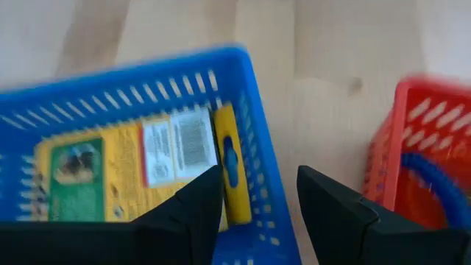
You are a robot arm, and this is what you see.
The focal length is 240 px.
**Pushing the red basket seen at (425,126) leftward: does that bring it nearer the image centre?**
yes

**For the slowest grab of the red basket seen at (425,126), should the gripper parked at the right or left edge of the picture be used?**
left

